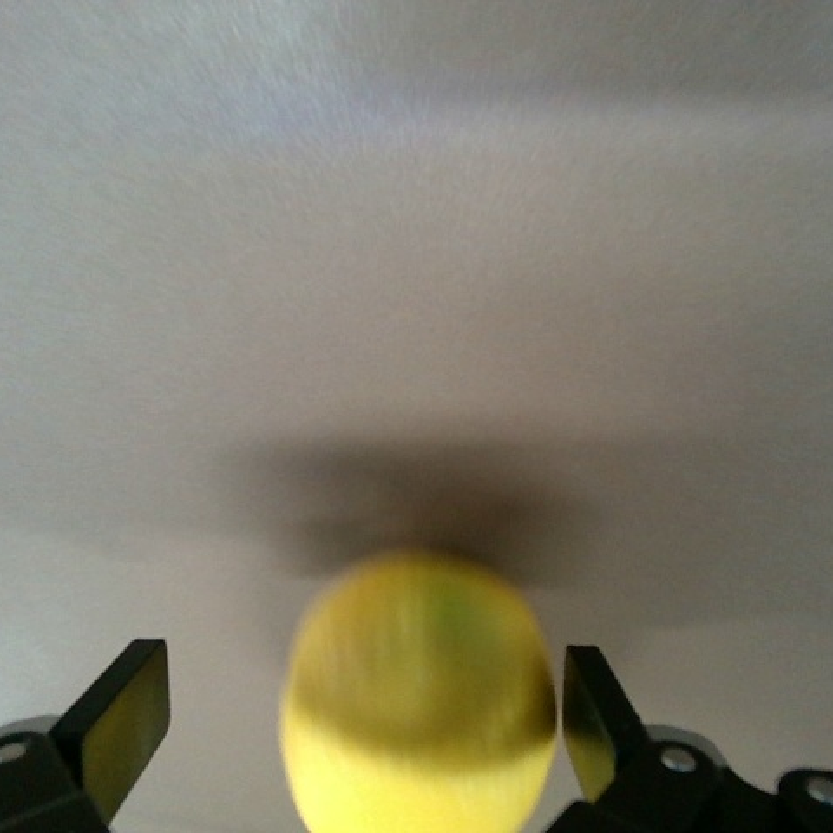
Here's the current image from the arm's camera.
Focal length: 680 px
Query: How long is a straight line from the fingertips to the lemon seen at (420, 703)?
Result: 3.6cm
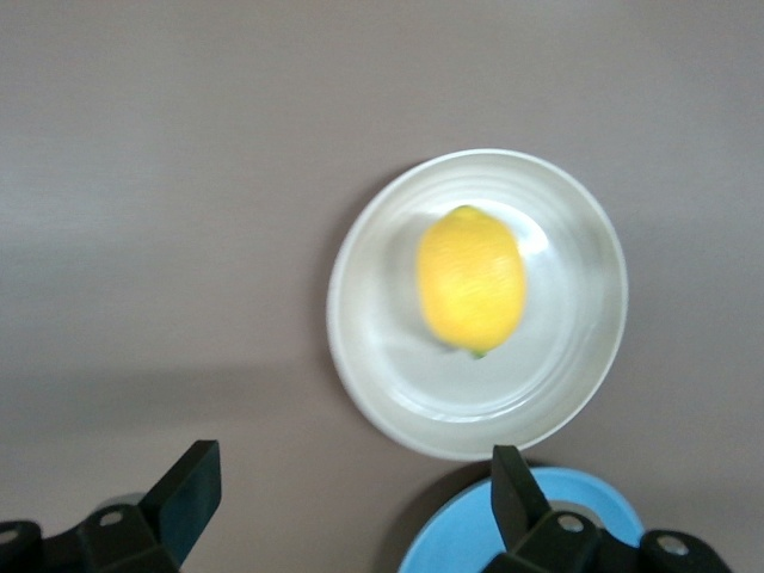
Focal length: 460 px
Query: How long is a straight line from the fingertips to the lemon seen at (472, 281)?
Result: 11.9cm
